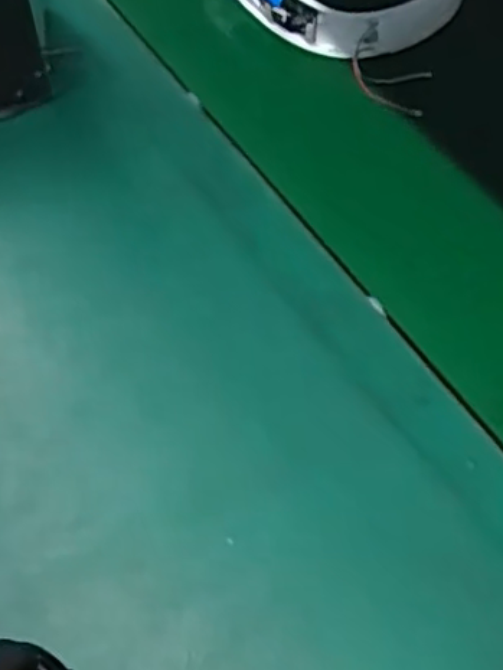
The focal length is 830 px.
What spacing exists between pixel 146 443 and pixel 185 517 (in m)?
0.057

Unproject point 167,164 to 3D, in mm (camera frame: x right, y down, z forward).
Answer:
(-66, -134, 647)

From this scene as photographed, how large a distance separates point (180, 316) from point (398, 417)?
16.3cm

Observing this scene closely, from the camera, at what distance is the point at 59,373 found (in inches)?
21.55

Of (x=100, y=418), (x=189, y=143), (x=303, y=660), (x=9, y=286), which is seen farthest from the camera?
(x=189, y=143)

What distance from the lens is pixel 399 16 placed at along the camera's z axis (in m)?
0.703

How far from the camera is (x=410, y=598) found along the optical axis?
1.519 feet

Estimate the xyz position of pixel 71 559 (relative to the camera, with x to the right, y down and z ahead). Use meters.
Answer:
(-0.104, 0.129, 0.473)

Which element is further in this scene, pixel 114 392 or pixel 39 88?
pixel 39 88

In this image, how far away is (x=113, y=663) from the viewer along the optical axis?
0.452 m

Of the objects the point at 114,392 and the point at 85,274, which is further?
the point at 85,274

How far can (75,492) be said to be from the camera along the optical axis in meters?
0.496

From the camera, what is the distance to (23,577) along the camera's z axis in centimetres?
47.2

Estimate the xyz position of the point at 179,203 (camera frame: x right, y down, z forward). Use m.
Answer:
(-0.056, -0.101, 0.629)

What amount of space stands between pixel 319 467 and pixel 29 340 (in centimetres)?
21.4

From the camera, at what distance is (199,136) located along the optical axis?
2.160ft

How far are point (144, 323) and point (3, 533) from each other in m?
0.170

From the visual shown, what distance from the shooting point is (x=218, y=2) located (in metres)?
0.809

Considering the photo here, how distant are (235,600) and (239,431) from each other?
4.12 inches

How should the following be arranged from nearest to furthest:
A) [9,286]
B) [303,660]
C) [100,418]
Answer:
1. [303,660]
2. [100,418]
3. [9,286]

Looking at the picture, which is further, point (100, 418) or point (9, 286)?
point (9, 286)

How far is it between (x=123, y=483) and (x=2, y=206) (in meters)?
0.253

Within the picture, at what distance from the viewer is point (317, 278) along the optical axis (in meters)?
0.584
